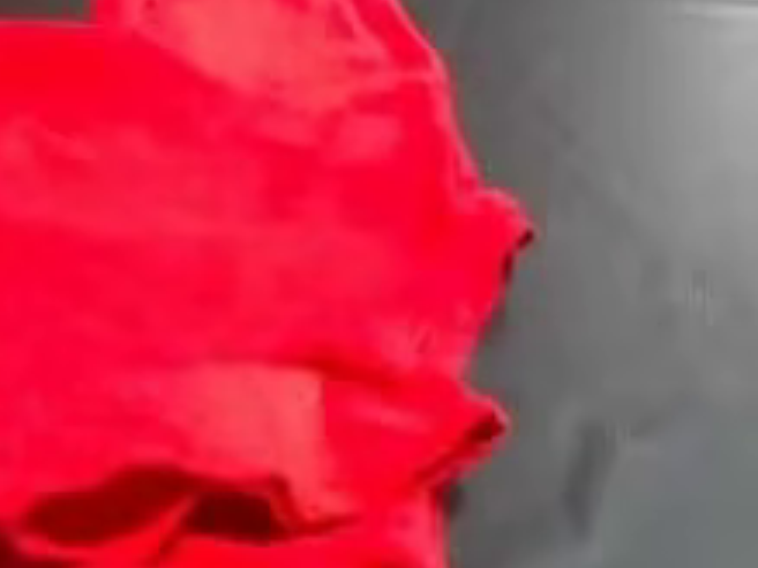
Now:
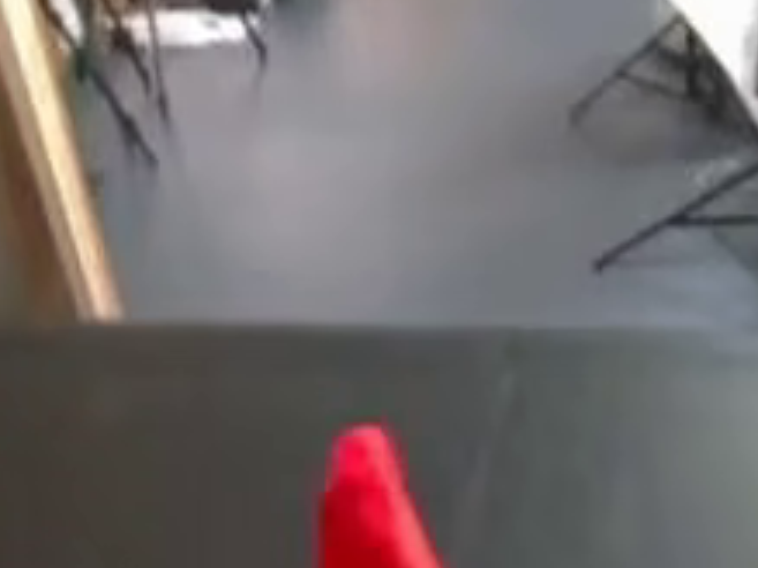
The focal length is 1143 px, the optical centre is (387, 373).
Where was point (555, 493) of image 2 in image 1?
[501, 52]
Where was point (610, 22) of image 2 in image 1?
out of view
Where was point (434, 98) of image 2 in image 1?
out of view
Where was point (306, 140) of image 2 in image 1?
out of view
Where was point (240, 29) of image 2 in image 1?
out of view
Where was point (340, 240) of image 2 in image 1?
out of view
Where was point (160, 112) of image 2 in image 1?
out of view
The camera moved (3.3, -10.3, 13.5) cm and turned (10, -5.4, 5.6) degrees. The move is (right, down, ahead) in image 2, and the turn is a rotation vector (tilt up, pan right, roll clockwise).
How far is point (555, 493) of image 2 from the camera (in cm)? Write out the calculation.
Same point in image 1: (501, 52)
Lens distortion: small
With the camera's turn undone = (501, 52) rotated by (-10, 5.4, -5.6) degrees = (584, 242)
Disparity in y = 242 - 493 = -251 px
Pixels from centre = 242 - 373 = -131 px
Depth = (focal length * move down - pixels from centre * move ahead) / disparity = (1143 * (-10.3) - (-131) * 13.5) / (-251) = (-11772.9 - (-1768.5)) / (-251) = -10004.4 / (-251) = 39.9 cm
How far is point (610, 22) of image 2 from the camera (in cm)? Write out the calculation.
Same point in image 1: out of view, so can't triangulate
Estimated depth ~ 410.1 cm
